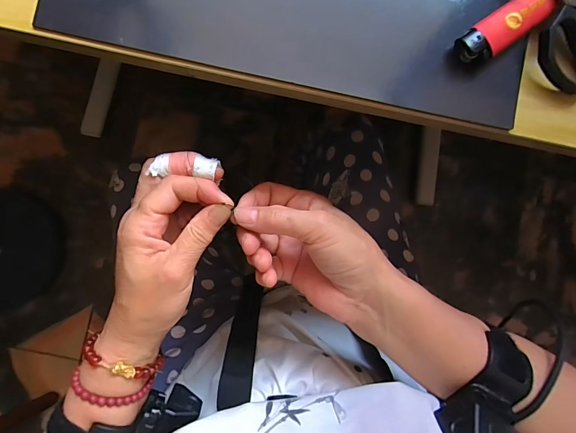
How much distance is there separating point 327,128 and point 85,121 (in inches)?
30.81

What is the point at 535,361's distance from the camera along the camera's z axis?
0.867ft

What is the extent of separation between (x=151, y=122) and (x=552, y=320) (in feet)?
4.650

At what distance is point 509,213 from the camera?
3.578 feet

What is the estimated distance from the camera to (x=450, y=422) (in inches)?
9.15

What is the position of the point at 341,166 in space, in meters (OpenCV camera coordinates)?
(0.080, -0.077, 0.518)

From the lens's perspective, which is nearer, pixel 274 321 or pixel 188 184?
pixel 188 184

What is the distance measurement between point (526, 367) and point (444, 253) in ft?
2.899

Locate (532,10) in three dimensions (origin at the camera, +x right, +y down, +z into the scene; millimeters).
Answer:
(149, -126, 205)

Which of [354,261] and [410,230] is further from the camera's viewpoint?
[410,230]

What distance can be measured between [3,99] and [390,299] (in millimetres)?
1252

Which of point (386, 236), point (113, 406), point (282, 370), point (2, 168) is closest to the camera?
point (113, 406)

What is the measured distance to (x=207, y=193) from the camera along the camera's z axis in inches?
9.55

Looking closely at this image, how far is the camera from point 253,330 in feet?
1.303

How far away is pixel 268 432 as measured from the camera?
245 mm

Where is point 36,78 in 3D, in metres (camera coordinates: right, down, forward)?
(-0.754, -0.414, 0.981)

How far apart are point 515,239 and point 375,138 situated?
82.9 centimetres

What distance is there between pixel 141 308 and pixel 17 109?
1106mm

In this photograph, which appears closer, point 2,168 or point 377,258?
point 377,258

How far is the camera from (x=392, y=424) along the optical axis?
0.782ft

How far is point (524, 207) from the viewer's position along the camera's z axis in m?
1.102

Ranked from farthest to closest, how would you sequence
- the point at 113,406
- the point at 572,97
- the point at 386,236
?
the point at 386,236 > the point at 113,406 > the point at 572,97

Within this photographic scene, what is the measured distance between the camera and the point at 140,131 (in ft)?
3.326
